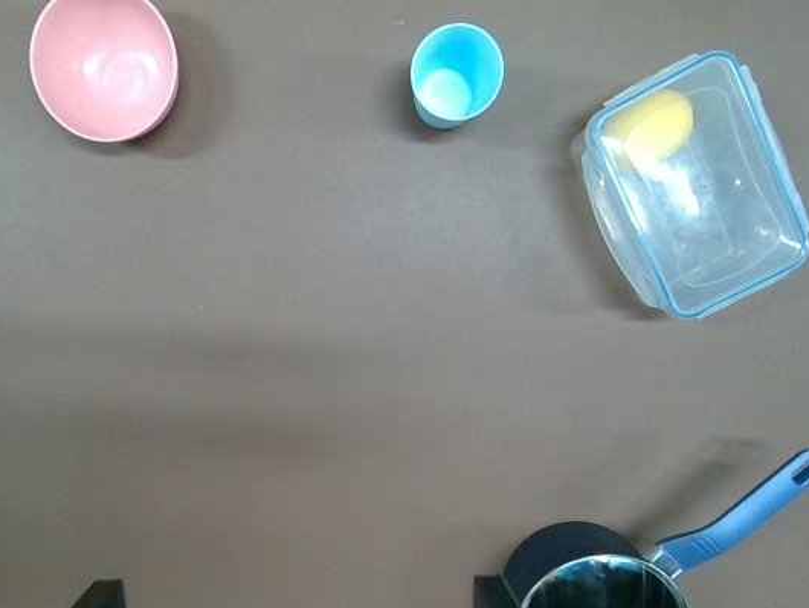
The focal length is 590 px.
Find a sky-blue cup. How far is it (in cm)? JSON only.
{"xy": [457, 61], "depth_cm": 54.3}
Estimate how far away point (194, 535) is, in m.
0.657
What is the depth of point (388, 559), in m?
0.654
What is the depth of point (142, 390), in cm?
63.1
